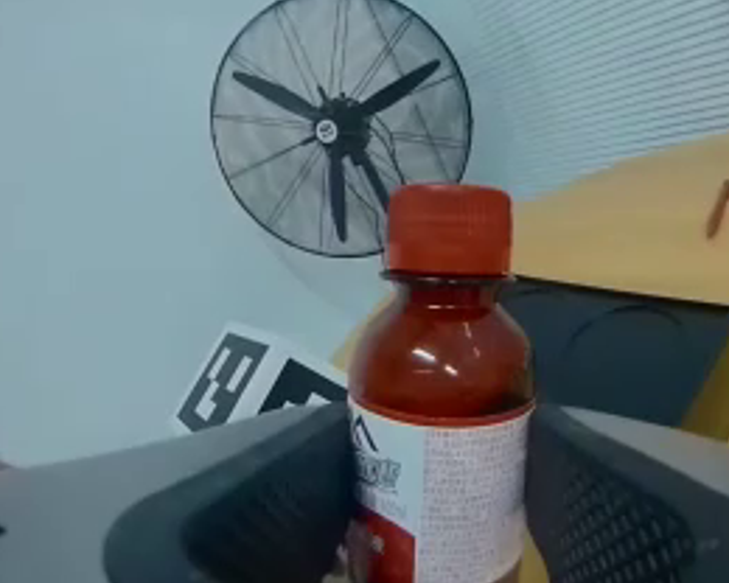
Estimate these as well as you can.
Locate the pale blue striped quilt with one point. I don't see a pale blue striped quilt.
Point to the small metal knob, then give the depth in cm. I can't spot any small metal knob.
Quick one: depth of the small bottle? 9.9 cm
